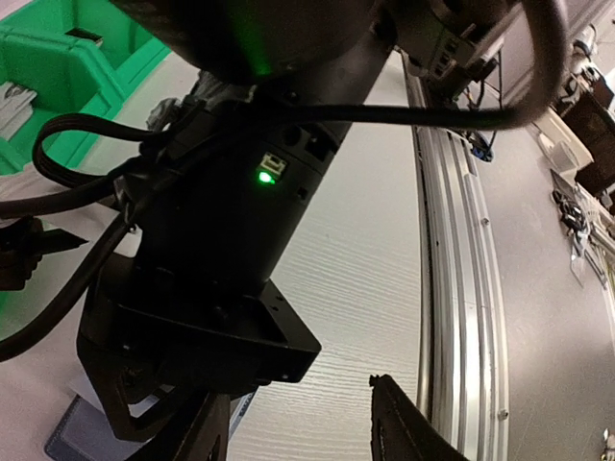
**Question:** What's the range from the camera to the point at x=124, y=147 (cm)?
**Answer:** 27.2 cm.

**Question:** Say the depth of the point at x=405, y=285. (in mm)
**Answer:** 308 mm.

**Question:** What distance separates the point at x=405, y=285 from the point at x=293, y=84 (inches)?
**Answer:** 10.5 in.

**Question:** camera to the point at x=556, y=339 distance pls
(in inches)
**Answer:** 13.5 in.

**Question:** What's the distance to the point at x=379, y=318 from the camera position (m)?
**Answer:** 0.280 m.

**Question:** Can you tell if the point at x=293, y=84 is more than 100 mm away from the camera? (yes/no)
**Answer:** No.

